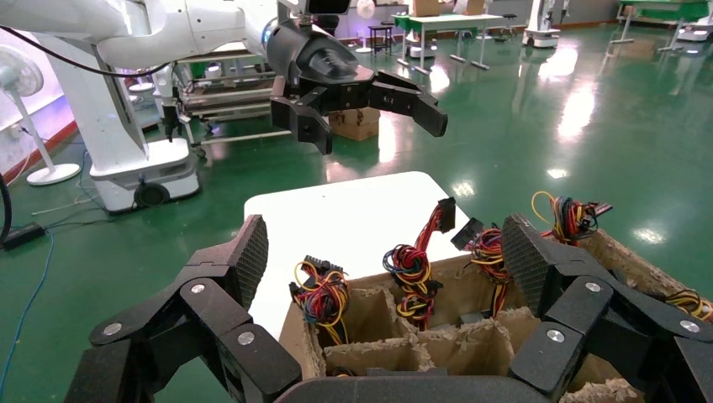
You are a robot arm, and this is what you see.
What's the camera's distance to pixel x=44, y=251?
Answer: I'd say 212.7 centimeters.
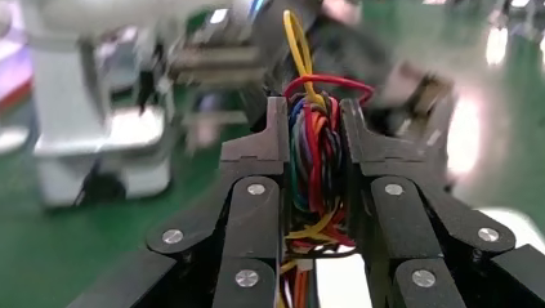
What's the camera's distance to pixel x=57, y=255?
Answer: I'd say 234.5 centimeters.
